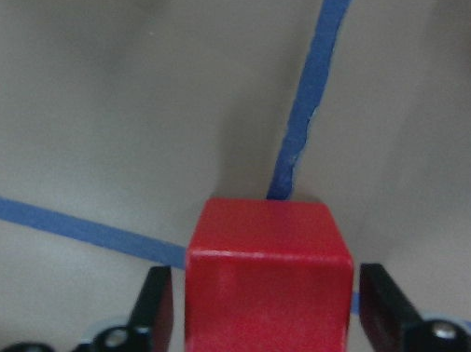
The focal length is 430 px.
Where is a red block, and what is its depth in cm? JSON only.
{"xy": [269, 286], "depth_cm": 12.4}
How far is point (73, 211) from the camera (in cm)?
18.0
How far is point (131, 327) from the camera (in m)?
0.11
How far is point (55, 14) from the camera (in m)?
0.17
